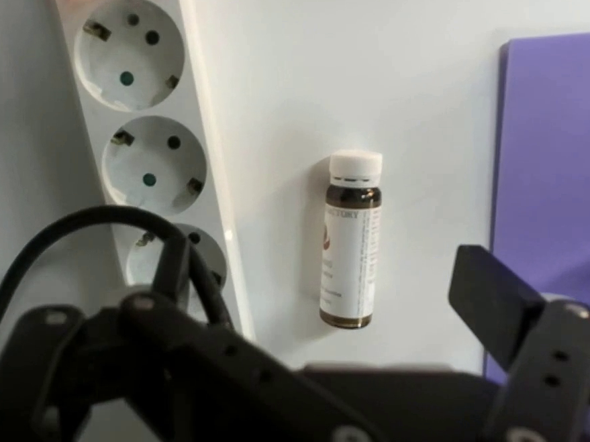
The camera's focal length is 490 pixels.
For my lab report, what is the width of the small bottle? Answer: Roughly 0.9in.
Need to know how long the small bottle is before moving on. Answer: Roughly 3.2in.
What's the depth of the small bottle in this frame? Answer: Roughly 8.4in.
